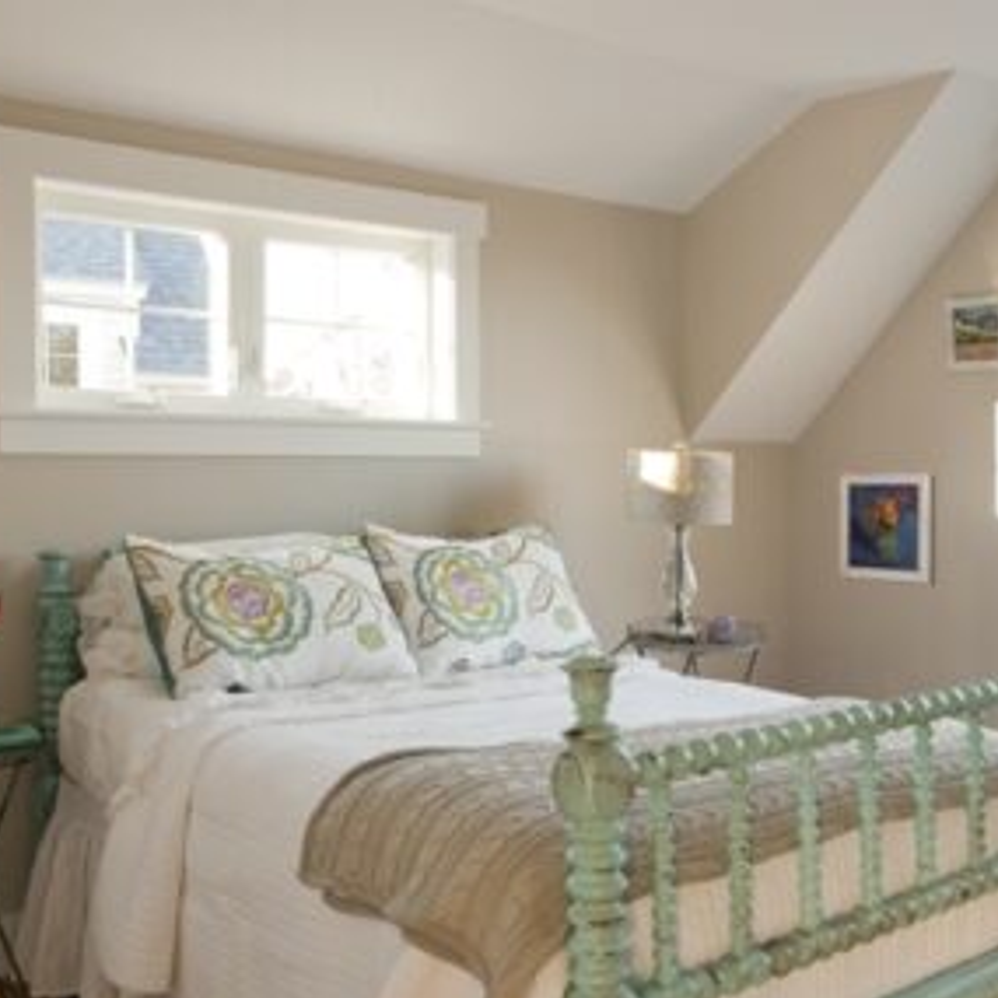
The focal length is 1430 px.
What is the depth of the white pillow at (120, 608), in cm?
334.6
